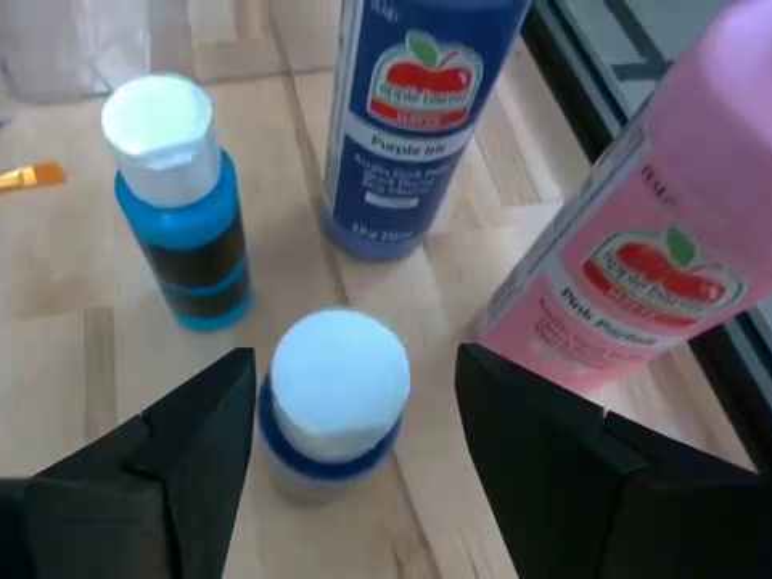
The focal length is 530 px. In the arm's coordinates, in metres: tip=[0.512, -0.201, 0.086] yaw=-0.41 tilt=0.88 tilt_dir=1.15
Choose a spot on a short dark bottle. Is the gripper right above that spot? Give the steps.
Short dark bottle: pixel (335, 399)
Going straight down, the gripper lands at: (368, 374)
Gap right in the picture ≈ -0.007 m
Gap up in the picture ≈ -0.007 m
Picture right, in the arm's axes = (cos(yaw), sin(yaw)) = (cos(-0.41), sin(-0.41)) = (0.917, -0.399)
Picture up, in the arm's axes = (-sin(yaw), cos(yaw)) = (0.399, 0.917)
Move = gap right × picture right + gap up × picture up = -0.007 × (0.917, -0.399) + (-0.007) × (0.399, 0.917) = (-0.009, -0.004) m
Target = tip + move = (0.512, -0.201) + (-0.009, -0.004) = (0.503, -0.205) m
Length of the move = √((-0.009)² + (-0.004)²) = 0.010 m
Lined up (within 0.02 m)? 0.010 < 0.02, so yes
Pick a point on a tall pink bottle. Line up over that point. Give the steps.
Tall pink bottle: pixel (674, 242)
Going straight down, the gripper lands at: (368, 374)
Gap right in the picture ≈ 0.063 m
Gap up in the picture ≈ 0.022 m
Picture right, in the arm's axes = (cos(yaw), sin(yaw)) = (cos(-0.41), sin(-0.41)) = (0.917, -0.399)
Picture up, in the arm's axes = (-sin(yaw), cos(yaw)) = (0.399, 0.917)
Move = gap right × picture right + gap up × picture up = 0.063 × (0.917, -0.399) + 0.022 × (0.399, 0.917) = (0.067, -0.005) m
Target = tip + move = (0.512, -0.201) + (0.067, -0.005) = (0.579, -0.206) m
Length of the move = √(0.067² + (-0.005)²) = 0.067 m
Lined up already (within 0.02 m)? 0.067 ≥ 0.02, so no
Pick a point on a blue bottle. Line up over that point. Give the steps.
Blue bottle: pixel (425, 113)
Going straight down, the gripper lands at: (368, 374)
Gap right in the picture ≈ 0.020 m
Gap up in the picture ≈ 0.076 m
Picture right, in the arm's axes = (cos(yaw), sin(yaw)) = (cos(-0.41), sin(-0.41)) = (0.917, -0.399)
Picture up, in the arm's axes = (-sin(yaw), cos(yaw)) = (0.399, 0.917)
Move = gap right × picture right + gap up × picture up = 0.020 × (0.917, -0.399) + 0.076 × (0.399, 0.917) = (0.049, 0.062) m
Target = tip + move = (0.512, -0.201) + (0.049, 0.062) = (0.561, -0.139) m
Length of the move = √(0.049² + 0.062²) = 0.079 m
Lined up already (within 0.02 m)? 0.079 ≥ 0.02, so no
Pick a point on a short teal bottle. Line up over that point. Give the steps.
Short teal bottle: pixel (179, 211)
Going straight down, the gripper lands at: (368, 374)
Gap right in the picture ≈ -0.047 m
Gap up in the picture ≈ 0.048 m
Picture right, in the arm's axes = (cos(yaw), sin(yaw)) = (cos(-0.41), sin(-0.41)) = (0.917, -0.399)
Picture up, in the arm's axes = (-sin(yaw), cos(yaw)) = (0.399, 0.917)
Move = gap right × picture right + gap up × picture up = -0.047 × (0.917, -0.399) + 0.048 × (0.399, 0.917) = (-0.024, 0.063) m
Target = tip + move = (0.512, -0.201) + (-0.024, 0.063) = (0.488, -0.138) m
Length of the move = √((-0.024)² + 0.063²) = 0.067 m
Lined up already (within 0.02 m)? 0.067 ≥ 0.02, so no
